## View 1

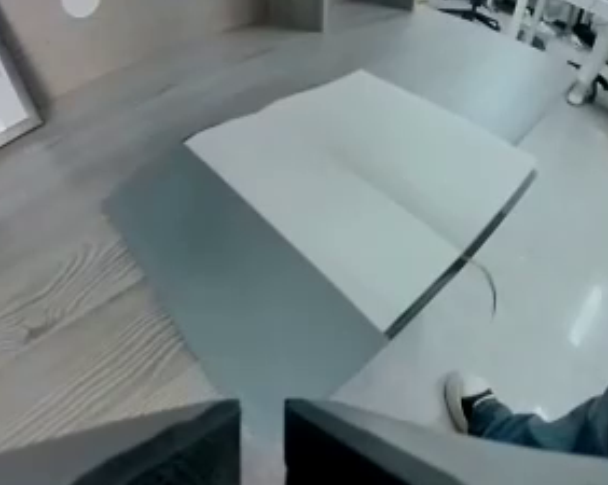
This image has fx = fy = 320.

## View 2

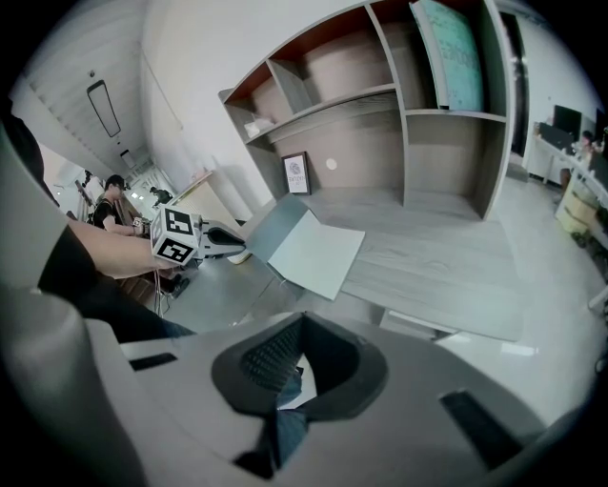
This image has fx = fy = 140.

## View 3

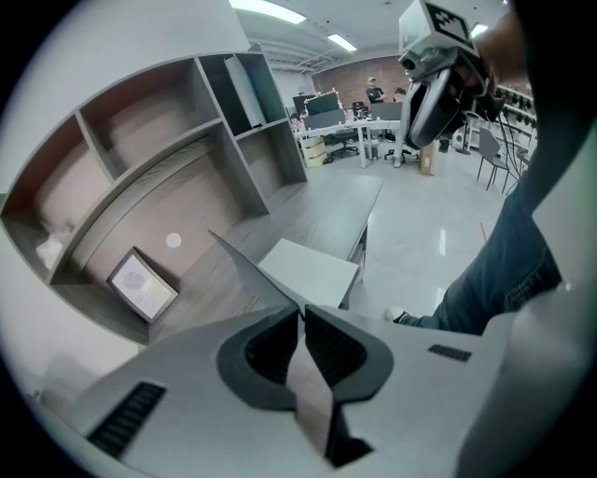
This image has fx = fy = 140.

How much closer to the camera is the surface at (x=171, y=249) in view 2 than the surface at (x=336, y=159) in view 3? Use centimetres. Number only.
269.6
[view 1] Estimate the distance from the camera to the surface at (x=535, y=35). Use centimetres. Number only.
210.6
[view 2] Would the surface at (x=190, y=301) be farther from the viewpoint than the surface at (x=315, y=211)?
Yes
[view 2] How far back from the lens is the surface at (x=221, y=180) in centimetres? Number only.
124.4
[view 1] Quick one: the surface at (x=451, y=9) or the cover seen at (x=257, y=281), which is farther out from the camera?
surface at (x=451, y=9)
